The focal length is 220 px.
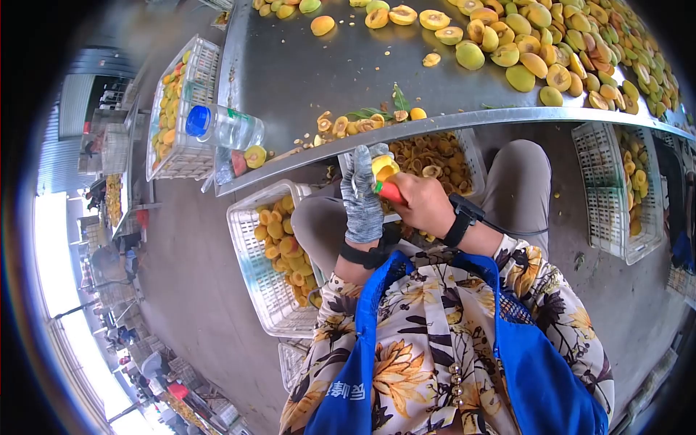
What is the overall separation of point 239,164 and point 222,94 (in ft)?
0.995

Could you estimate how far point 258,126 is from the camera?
0.484m

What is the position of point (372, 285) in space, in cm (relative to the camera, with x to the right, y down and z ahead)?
(0.4, 7.7, 27.5)

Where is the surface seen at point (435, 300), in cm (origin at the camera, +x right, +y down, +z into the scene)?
(8.7, 9.9, 27.3)

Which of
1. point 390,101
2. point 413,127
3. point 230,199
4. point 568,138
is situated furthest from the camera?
point 230,199

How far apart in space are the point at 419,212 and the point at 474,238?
85 mm

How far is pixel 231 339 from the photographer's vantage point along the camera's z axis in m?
1.286

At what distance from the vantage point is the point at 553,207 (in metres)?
0.649

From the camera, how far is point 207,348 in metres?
1.444

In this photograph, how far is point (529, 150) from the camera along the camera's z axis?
31.0 cm

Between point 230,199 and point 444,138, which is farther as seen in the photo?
point 230,199

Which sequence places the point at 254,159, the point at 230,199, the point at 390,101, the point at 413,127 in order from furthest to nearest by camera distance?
the point at 230,199
the point at 254,159
the point at 390,101
the point at 413,127

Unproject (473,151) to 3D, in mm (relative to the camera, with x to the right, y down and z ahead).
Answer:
(253, -179, 478)

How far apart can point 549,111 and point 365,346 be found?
1.570 feet

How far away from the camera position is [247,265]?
2.475 ft

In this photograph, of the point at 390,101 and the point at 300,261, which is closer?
the point at 390,101

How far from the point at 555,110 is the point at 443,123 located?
9.57 inches

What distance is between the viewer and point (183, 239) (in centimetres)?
128.8

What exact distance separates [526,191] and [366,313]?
0.325 m

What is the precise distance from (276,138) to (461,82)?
1.442 feet

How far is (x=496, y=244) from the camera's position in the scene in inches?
10.93

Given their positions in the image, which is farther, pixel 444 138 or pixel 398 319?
pixel 444 138

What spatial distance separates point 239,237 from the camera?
2.453 ft
